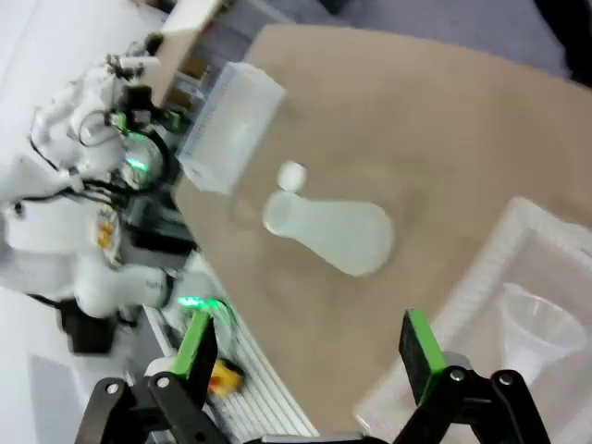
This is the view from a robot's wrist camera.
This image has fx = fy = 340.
Tell me the distance between the funnel located at (536, 319) and pixel (401, 387). Tell me briefly.

Straight-line distance, the funnel located at (536, 319) to pixel (401, 387): 6.8 inches.

Tell me the distance between the flask located at (333, 231) and pixel (47, 376). Tell me briefly.

Straight-line distance, the flask located at (333, 231) to pixel (47, 376): 45.3 inches.

Tell me the distance between pixel (439, 285) and the table located at (415, 111). Tell me briefly.

Straight-line distance, pixel (439, 285) to the table located at (415, 111): 9.8 inches.

